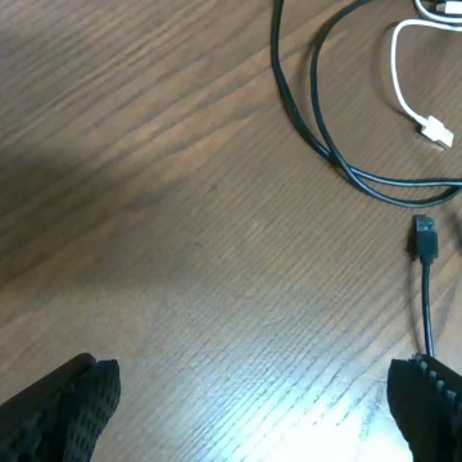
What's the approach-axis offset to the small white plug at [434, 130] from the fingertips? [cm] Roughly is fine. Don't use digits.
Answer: twenty-four centimetres
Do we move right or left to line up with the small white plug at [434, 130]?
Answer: right
